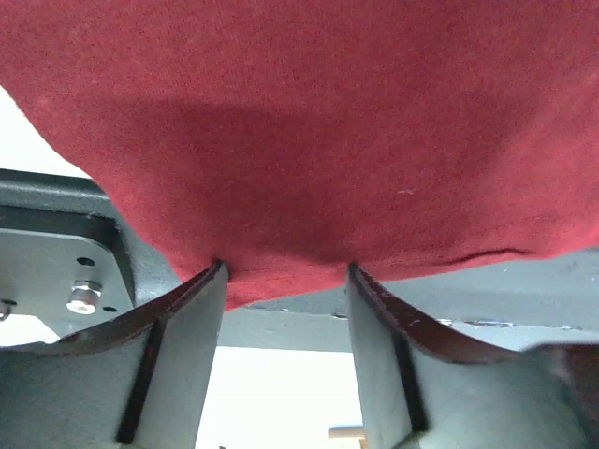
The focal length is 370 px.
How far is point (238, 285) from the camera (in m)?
0.15
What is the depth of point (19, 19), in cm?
7.5
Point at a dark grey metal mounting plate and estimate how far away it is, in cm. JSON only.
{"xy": [56, 253], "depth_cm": 12.9}
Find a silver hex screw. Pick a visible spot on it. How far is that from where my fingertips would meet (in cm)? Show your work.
Where the fingertips would meet: at (283, 270), depth ≈ 14.9 cm
Silver hex screw: at (83, 298), depth ≈ 15.4 cm
Ahead = object depth - fingertip depth = 15.4 - 14.9 = 0.5 cm
Right of the fingertips ≈ -8.5 cm
Down from the fingertips ≈ 1.3 cm
Distance = √(ahead² + right² + down²) = √(0.5² + (-8.5)² + 1.3²) = 8.6 cm
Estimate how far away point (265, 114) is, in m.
0.09
